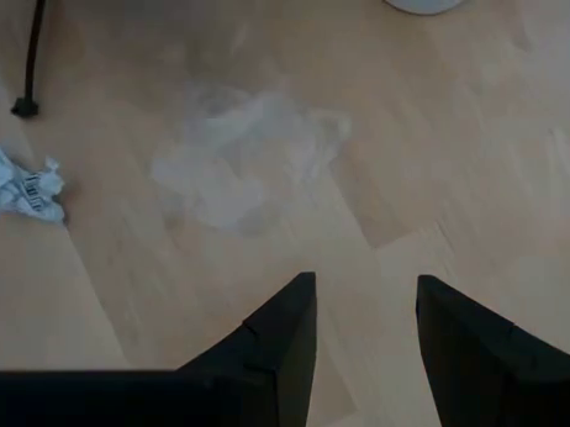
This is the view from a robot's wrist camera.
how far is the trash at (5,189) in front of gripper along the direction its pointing 0.092 meters
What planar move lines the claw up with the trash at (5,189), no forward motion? left by 0.169 meters and up by 0.003 meters
